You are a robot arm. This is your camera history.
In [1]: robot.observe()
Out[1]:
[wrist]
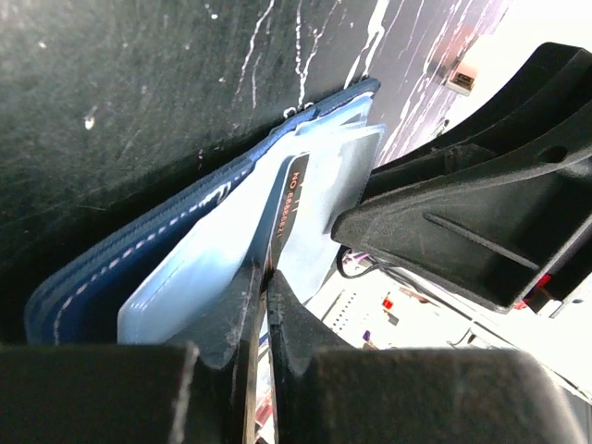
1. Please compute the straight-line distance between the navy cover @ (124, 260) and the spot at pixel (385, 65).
0.147 metres
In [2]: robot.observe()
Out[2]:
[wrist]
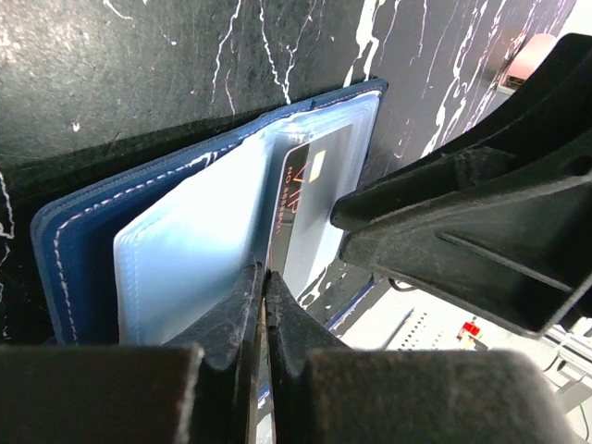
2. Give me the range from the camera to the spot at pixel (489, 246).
0.151 metres
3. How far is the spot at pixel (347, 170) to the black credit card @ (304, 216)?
0.036 metres
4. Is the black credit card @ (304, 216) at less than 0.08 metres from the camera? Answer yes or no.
No
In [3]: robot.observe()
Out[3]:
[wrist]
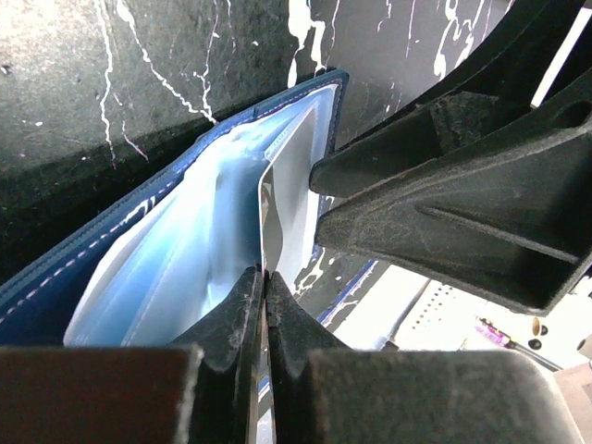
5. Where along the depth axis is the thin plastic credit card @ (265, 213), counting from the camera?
0.137 metres
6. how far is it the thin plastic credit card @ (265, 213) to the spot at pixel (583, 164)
0.096 metres
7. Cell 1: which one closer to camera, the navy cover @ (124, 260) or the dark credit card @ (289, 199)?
The navy cover
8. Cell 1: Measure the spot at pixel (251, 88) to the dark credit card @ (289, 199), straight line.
0.044 metres
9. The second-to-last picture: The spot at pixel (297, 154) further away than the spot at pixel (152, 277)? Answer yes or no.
Yes
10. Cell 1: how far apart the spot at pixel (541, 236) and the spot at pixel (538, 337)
0.654 metres
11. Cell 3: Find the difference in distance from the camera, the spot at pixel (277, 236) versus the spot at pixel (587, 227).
0.031 metres
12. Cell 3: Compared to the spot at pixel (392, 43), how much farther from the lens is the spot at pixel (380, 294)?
0.282 metres
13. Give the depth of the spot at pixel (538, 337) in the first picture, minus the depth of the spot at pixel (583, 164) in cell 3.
0.580 metres
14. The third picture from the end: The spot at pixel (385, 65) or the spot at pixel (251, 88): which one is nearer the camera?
The spot at pixel (251, 88)
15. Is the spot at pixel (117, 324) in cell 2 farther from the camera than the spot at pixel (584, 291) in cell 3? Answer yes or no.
No
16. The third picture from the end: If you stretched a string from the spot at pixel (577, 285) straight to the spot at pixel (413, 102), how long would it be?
0.181 metres
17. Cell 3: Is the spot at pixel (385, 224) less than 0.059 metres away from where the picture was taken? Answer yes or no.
No
